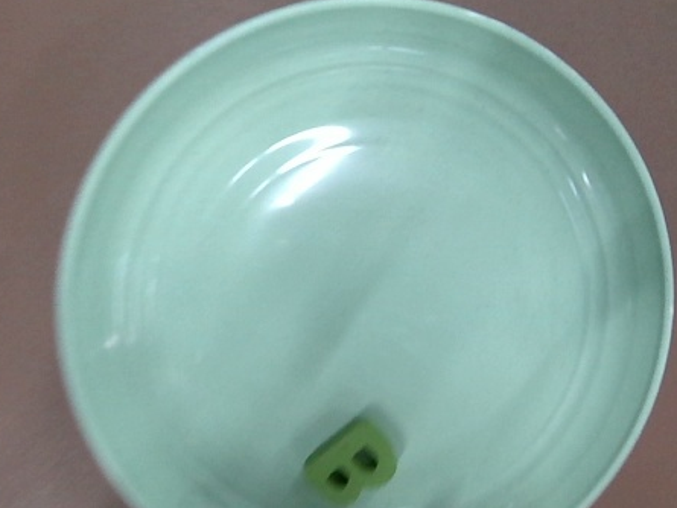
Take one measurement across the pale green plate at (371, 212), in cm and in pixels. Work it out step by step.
Actual size ≈ 19.8 cm
Opposite edges: (127, 114), (605, 485)
Size in pixels = √((605 - 127)² + (485 - 114)²) = 605 px
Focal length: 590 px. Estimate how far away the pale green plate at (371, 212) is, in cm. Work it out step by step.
Depth = focal length × actual size / size in pixels = 590 × 19.8 / 605 = 19.3 cm
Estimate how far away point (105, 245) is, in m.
0.182
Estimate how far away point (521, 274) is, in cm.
21.6
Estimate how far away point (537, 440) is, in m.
0.226
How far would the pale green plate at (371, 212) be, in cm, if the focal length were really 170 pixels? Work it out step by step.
Depth = focal length × actual size / size in pixels = 170 × 19.8 / 605 = 5.6 cm
